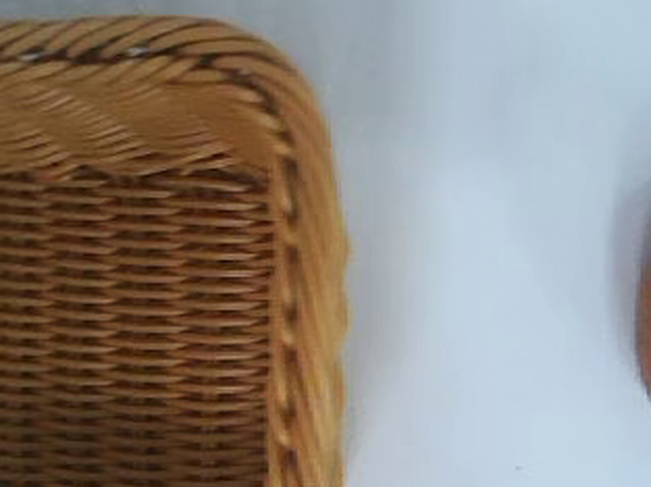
What is the depth value of the point at (319,394)?
A: 23.7 cm
B: 13.4 cm
A
What is the depth value of the point at (209,271)?
A: 20.8 cm
B: 8.5 cm
C: 32.6 cm
D: 13.3 cm
C
Say the depth of the point at (392,257).
A: 15.1 cm
B: 31.7 cm
B
Depth of the point at (227,59) from the viewer?
A: 23.4 cm
B: 11.0 cm
A
what is distance of the point at (635,350) to the camera
A: 143.2 cm
B: 29.8 cm
C: 65.4 cm
B
How far is the point at (319,394) away from the point at (369,221)?
A: 4.3 cm
B: 9.2 cm
C: 19.8 cm
D: 42.7 cm
B
Estimate depth: the point at (157,198).
A: 33.0 cm
B: 47.2 cm
A
